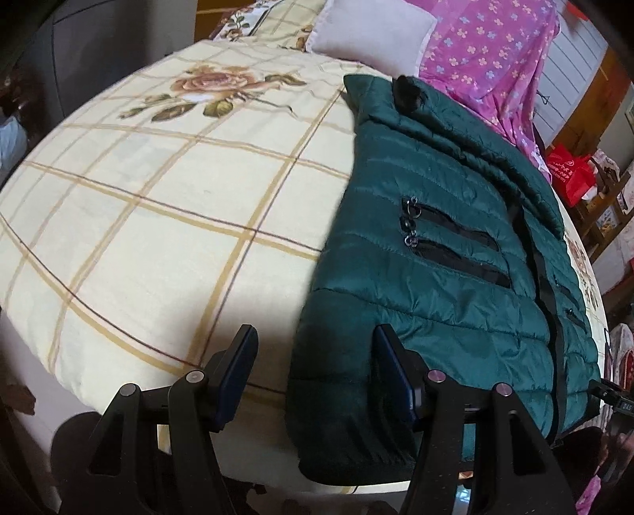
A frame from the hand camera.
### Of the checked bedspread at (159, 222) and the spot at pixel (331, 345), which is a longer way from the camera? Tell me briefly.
That would be the checked bedspread at (159, 222).

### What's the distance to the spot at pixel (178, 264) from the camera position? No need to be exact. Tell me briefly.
The camera is 14 centimeters from the spot at pixel (178, 264).

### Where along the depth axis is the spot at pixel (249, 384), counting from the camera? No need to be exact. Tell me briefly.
Its depth is about 12 centimeters.

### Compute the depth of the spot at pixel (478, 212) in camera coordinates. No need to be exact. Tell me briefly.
20 centimeters from the camera.

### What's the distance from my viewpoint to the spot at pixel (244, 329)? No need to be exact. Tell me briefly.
11 centimeters.

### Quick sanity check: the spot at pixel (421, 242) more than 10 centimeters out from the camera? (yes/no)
Yes

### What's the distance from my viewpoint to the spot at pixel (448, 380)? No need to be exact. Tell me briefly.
It's about 7 centimeters away.

